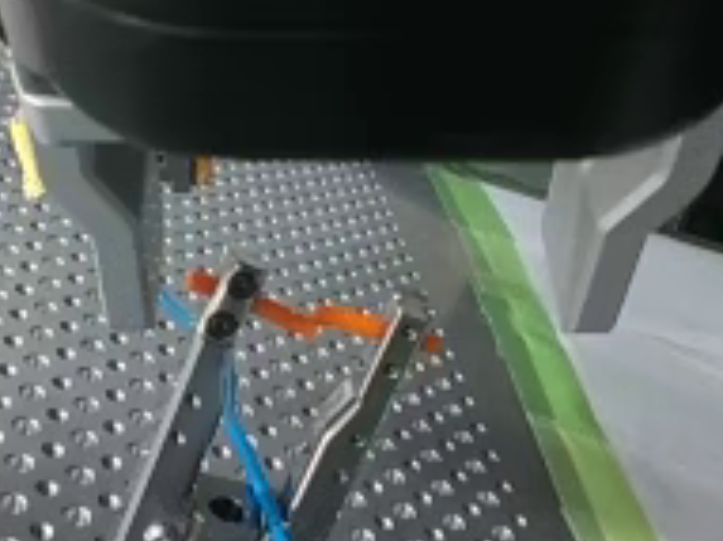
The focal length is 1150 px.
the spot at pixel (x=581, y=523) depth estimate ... 18.2 inches
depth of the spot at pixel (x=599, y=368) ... 24.1 inches
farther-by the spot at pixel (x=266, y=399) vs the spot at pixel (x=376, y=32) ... 14.7 inches
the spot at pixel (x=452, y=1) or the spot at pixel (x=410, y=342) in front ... the spot at pixel (x=452, y=1)
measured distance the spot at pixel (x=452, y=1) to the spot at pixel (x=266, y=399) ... 15.1 inches
